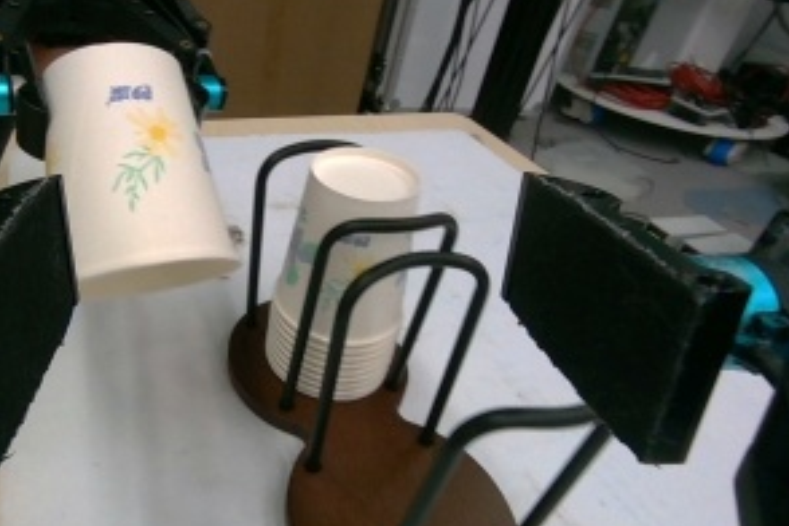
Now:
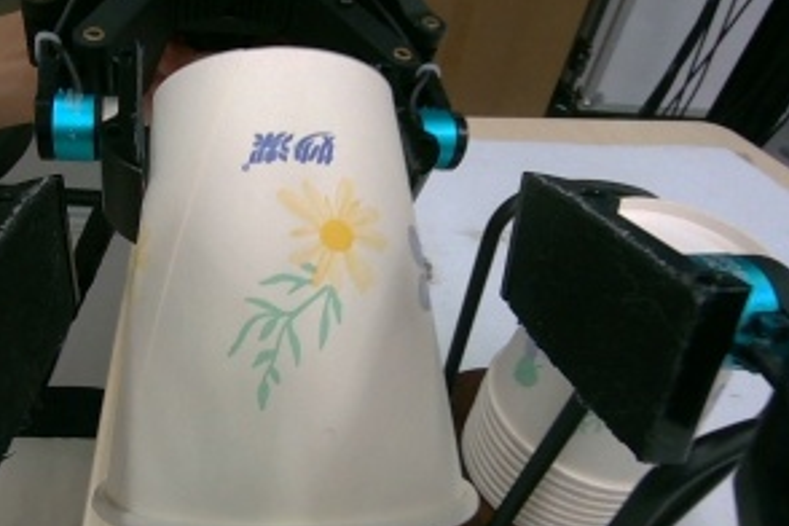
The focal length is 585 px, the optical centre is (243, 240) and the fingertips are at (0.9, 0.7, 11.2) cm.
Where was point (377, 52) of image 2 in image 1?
[169, 43]
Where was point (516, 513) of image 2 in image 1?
[296, 381]
